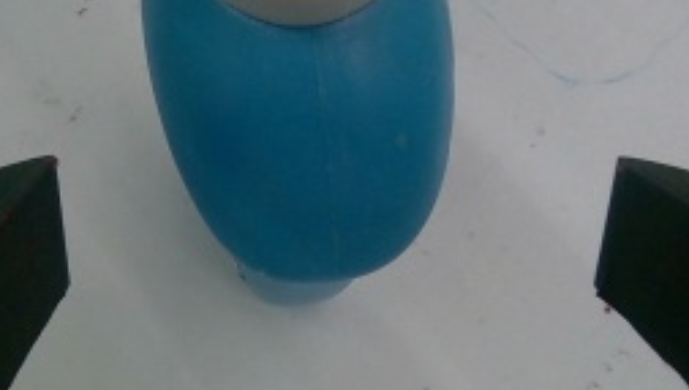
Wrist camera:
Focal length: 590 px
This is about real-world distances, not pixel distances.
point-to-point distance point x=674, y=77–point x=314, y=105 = 254 millimetres.
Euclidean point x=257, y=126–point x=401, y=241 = 34 millimetres.
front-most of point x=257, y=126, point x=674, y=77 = Point x=257, y=126.
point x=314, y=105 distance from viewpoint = 85 millimetres.
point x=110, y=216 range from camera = 242 millimetres.
